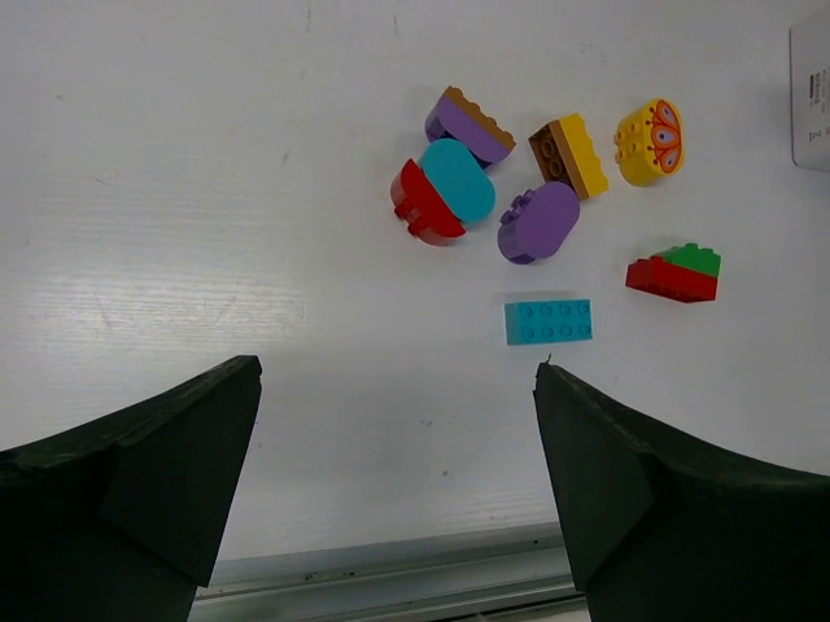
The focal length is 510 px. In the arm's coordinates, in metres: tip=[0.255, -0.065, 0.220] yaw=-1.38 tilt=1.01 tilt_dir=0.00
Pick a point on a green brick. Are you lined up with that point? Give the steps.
Green brick: at (702, 259)
Spot straight below the gripper: (319, 369)
Gap right in the picture ≈ 0.297 m
Gap up in the picture ≈ 0.090 m
Picture right, in the arm's axes = (cos(yaw), sin(yaw)) = (cos(-1.38), sin(-1.38)) = (0.190, -0.982)
Picture up, in the arm's axes = (-sin(yaw), cos(yaw)) = (0.982, 0.190)
Move = gap right × picture right + gap up × picture up = 0.297 × (0.190, -0.982) + 0.090 × (0.982, 0.190) = (0.145, -0.275) m
New position = tip + move = (0.255, -0.065) + (0.145, -0.275) = (0.400, -0.340) m
Length of the move = √(0.145² + (-0.275)²) = 0.311 m
Lined up (within 0.02 m)? 0.311 ≥ 0.02, so no
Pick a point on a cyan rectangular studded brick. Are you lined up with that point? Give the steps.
Cyan rectangular studded brick: at (546, 320)
Spot straight below the gripper: (319, 369)
Gap right in the picture ≈ 0.163 m
Gap up in the picture ≈ 0.038 m
Picture right, in the arm's axes = (cos(yaw), sin(yaw)) = (cos(-1.38), sin(-1.38)) = (0.190, -0.982)
Picture up, in the arm's axes = (-sin(yaw), cos(yaw)) = (0.982, 0.190)
Move = gap right × picture right + gap up × picture up = 0.163 × (0.190, -0.982) + 0.038 × (0.982, 0.190) = (0.068, -0.153) m
New position = tip + move = (0.255, -0.065) + (0.068, -0.153) = (0.323, -0.218) m
Length of the move = √(0.068² + (-0.153)²) = 0.167 m
Lined up (within 0.02 m)? 0.167 ≥ 0.02, so no
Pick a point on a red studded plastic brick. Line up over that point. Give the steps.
Red studded plastic brick: at (655, 277)
Spot straight below the gripper: (319, 369)
Gap right in the picture ≈ 0.253 m
Gap up in the picture ≈ 0.073 m
Picture right, in the arm's axes = (cos(yaw), sin(yaw)) = (cos(-1.38), sin(-1.38)) = (0.190, -0.982)
Picture up, in the arm's axes = (-sin(yaw), cos(yaw)) = (0.982, 0.190)
Move = gap right × picture right + gap up × picture up = 0.253 × (0.190, -0.982) + 0.073 × (0.982, 0.190) = (0.120, -0.235) m
New position = tip + move = (0.255, -0.065) + (0.120, -0.235) = (0.375, -0.300) m
Length of the move = √(0.120² + (-0.235)²) = 0.264 m
Lined up before the move (within 0.02 m)? 0.264 ≥ 0.02, so no
